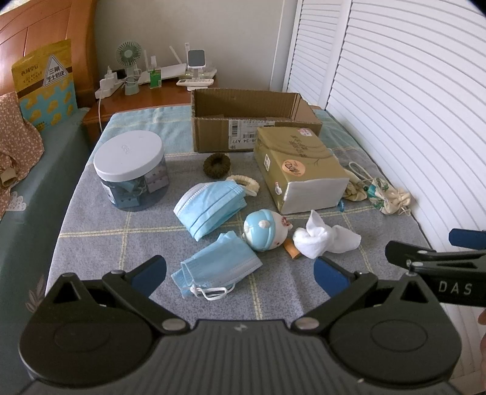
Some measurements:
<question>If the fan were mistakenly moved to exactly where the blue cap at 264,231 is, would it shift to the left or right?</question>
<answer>right</answer>
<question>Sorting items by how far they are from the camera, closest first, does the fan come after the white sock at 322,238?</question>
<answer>yes</answer>
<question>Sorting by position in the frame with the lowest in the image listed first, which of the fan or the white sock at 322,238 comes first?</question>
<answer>the white sock</answer>
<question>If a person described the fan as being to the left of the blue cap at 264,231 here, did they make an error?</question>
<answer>no</answer>
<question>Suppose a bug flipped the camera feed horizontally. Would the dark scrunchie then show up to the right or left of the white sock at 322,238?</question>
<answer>right</answer>
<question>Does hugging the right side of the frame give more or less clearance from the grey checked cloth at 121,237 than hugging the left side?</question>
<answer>more</answer>
